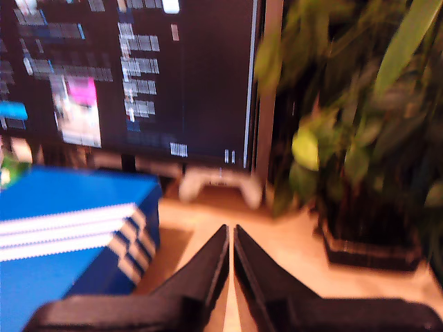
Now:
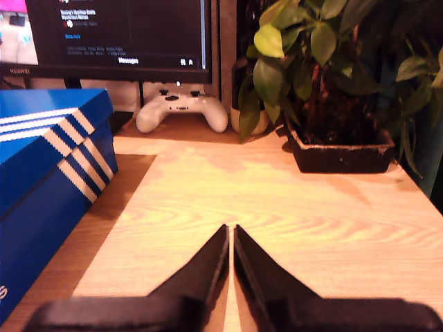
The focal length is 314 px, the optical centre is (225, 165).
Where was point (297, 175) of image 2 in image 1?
[325, 270]
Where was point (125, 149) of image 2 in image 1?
[167, 222]
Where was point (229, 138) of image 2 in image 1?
[262, 216]
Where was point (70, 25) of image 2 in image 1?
[133, 120]
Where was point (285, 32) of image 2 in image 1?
[321, 148]
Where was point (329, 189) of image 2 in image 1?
[356, 292]
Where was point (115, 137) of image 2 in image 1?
[158, 206]
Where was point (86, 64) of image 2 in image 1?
[142, 151]
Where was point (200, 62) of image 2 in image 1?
[241, 161]
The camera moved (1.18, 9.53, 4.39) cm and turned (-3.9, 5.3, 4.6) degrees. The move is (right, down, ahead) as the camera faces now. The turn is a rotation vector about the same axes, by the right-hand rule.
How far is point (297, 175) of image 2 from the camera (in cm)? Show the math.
Same point in image 1: (325, 270)
Lens distortion: small
Without the rotation = (325, 270) rotated by (3.9, -5.3, -4.6) degrees = (299, 238)
Disparity in y = 238 - 175 = 63 px
Pixels from centre = 238 - 165 = 73 px
Depth = (focal length * move down - pixels from centre * move ahead) / disparity = (314 * 9.53 - 73 * 4.39) / 63 = (2992.42 - 320.47) / 63 = 2671.95 / 63 = 42.4 cm
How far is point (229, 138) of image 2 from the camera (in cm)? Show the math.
Same point in image 1: (262, 216)
Lens distortion: small
Without the rotation = (262, 216) rotated by (3.9, -5.3, -4.6) degrees = (236, 192)
Disparity in y = 192 - 138 = 54 px
Pixels from centre = 192 - 165 = 27 px
Depth = (focal length * move down - pixels from centre * move ahead) / disparity = (314 * 9.53 - 27 * 4.39) / 54 = (2992.42 - 118.53) / 54 = 2873.89 / 54 = 53.2 cm
